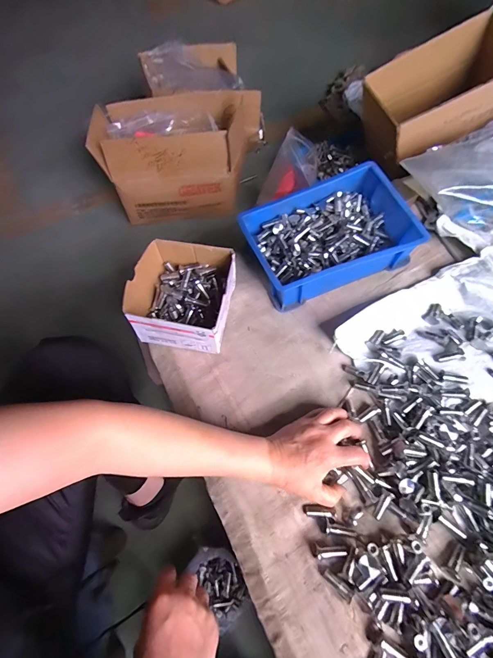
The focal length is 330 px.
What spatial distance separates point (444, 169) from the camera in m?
0.560

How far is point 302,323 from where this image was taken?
0.533 m

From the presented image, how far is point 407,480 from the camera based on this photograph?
1.313 feet

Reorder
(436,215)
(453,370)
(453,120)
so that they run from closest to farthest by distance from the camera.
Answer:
(453,370), (436,215), (453,120)

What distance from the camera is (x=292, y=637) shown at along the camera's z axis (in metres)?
0.349

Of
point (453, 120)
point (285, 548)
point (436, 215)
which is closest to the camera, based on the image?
point (285, 548)

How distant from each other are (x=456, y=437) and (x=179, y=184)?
92.3 centimetres

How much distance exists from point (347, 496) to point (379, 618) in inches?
4.57

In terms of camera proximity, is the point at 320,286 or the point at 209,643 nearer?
the point at 209,643

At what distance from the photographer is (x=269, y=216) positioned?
1.872 feet

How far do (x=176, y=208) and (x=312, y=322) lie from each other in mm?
709

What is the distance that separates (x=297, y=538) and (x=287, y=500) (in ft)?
0.136

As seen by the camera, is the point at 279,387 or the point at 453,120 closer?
the point at 279,387

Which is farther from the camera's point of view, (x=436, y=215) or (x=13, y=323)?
(x=13, y=323)

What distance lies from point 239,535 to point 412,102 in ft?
3.481

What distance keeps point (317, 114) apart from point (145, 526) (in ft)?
5.236

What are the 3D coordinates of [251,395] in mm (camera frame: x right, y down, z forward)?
(7, 96, 480)

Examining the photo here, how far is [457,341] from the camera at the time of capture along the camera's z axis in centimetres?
49.6

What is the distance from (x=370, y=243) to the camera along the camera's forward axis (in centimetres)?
55.2

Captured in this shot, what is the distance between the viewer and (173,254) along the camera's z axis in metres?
0.545

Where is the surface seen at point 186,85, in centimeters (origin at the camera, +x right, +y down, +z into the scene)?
(-19.4, -78.6, 106.5)

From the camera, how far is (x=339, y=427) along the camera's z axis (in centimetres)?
40.5

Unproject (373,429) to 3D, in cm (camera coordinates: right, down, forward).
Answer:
(17.0, 13.4, 44.1)
